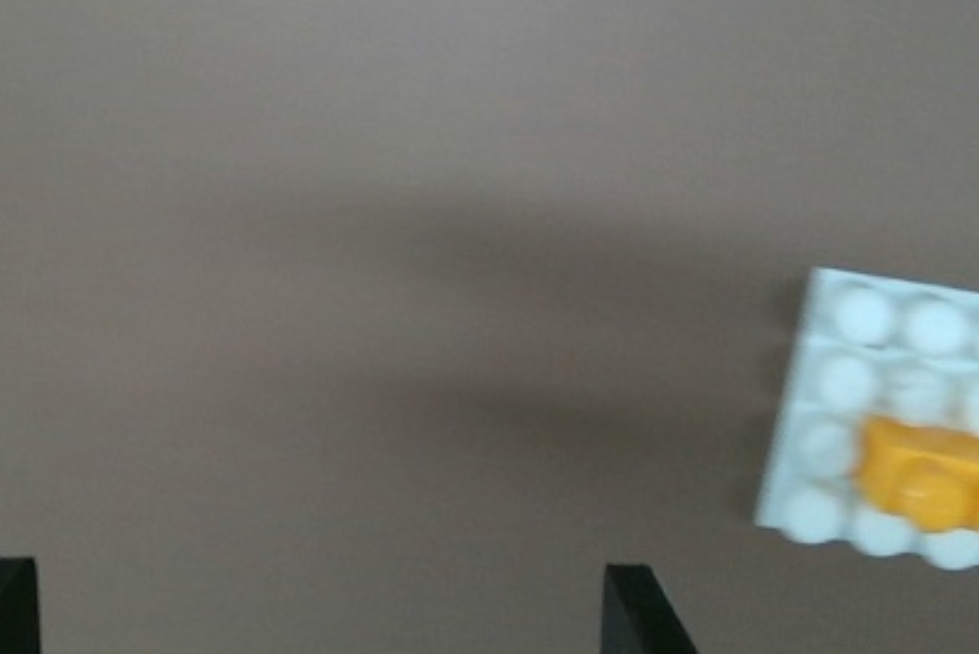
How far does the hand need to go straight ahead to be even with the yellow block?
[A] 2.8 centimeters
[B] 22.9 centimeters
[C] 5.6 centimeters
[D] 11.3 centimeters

B

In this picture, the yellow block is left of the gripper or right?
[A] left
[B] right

B

